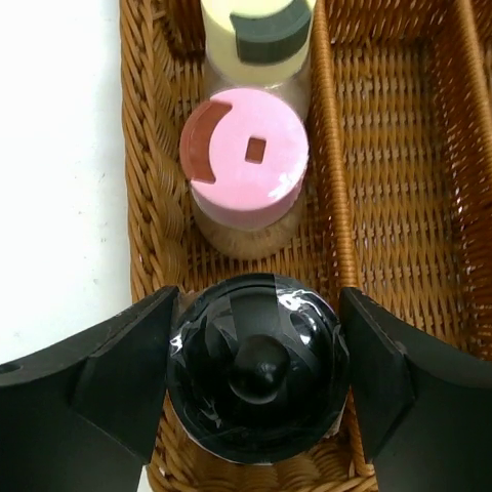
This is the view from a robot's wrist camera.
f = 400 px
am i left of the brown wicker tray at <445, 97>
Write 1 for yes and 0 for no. 1
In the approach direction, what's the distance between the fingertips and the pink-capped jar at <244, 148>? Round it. 4 centimeters
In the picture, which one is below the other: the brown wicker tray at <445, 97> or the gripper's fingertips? the gripper's fingertips
